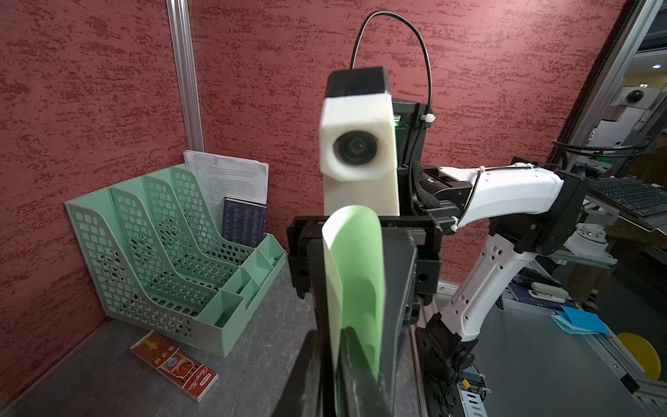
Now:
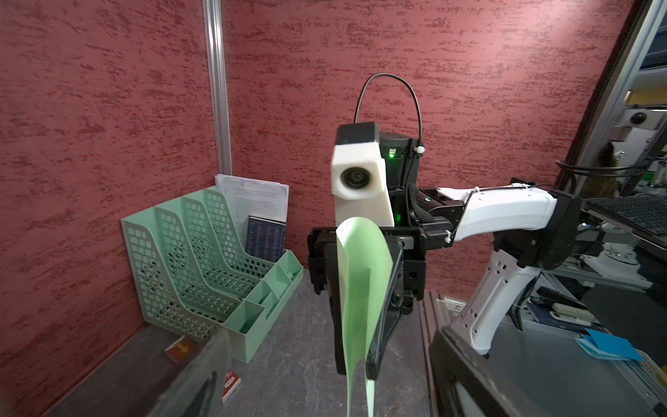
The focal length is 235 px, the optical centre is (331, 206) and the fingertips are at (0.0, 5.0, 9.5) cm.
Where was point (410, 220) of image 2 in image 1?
[413, 206]
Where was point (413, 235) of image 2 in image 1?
[424, 227]
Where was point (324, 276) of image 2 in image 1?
[308, 280]
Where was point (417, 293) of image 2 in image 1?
[425, 298]
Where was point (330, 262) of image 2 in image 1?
[315, 265]
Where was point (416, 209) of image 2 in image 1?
[419, 192]
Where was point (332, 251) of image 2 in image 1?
[319, 250]
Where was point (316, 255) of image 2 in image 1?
[300, 254]
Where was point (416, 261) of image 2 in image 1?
[428, 260]
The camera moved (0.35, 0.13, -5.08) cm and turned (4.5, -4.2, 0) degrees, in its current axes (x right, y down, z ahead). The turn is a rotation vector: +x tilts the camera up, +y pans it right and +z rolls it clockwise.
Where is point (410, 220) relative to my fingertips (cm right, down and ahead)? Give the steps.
Match in image 1: (413, 206)
Lens distortion: small
Without the rotation = (413, 206) rotated by (-4.5, 4.2, 0) degrees = (433, 225)
Shift in x = 433 − 410 = 23 px
Pixels from centre = 433 − 331 = 102 px
Depth = (focal length × move right − pixels from centre × move ahead) ÷ shift = (235 × 0.35 − 102 × (-5.08)) ÷ 23 = (82.25 − (-518.16)) ÷ 23 = 600.41 ÷ 23 = 26.1 cm
Right of the camera = (x − centre x) × depth ÷ focal length = (410 − 331) × 26.1 ÷ 235 = 8.8 cm
Down from the camera = (y − centre y) × depth ÷ focal length = (220 − 206) × 26.1 ÷ 235 = 1.6 cm
Offset = (right, down, depth) − fingertips = (8.8, 1.6, 26.1) − (0.0, 5.0, 9.5) = (8.8, -3.4, 16.6) cm
Between the fingers? no
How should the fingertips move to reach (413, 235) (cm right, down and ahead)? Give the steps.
Match in image 1: (424, 227)
Lens distortion: small
Without the rotation = (424, 227) rotated by (-4.5, 4.2, 0) degrees = (446, 247)
Shift in x = 446 − 413 = 33 px
Pixels from centre = 446 − 331 = 115 px
Depth = (focal length × move right − pixels from centre × move ahead) ÷ shift = (235 × 0.35 − 115 × (-5.08)) ÷ 33 = (82.25 − (-584.2)) ÷ 33 = 666.45 ÷ 33 = 20.2 cm
Right of the camera ≈ 7.1 cm
Down from the camera ≈ 2.3 cm
Offset = (right, down, depth) − fingertips = (7.1, 2.3, 20.2) − (0.0, 5.0, 9.5) = (7.1, -2.7, 10.7) cm
Between the fingers? no
